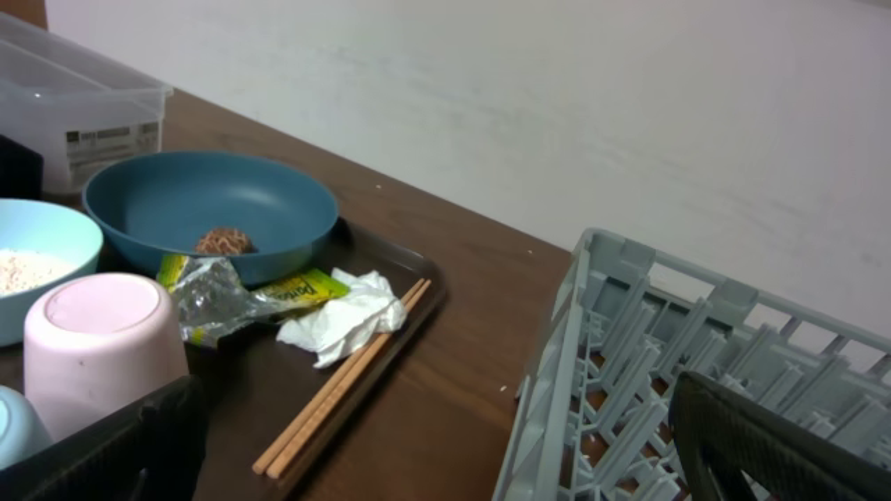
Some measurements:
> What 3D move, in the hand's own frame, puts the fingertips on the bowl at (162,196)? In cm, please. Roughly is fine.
left by 27 centimeters, then down by 6 centimeters, then forward by 34 centimeters
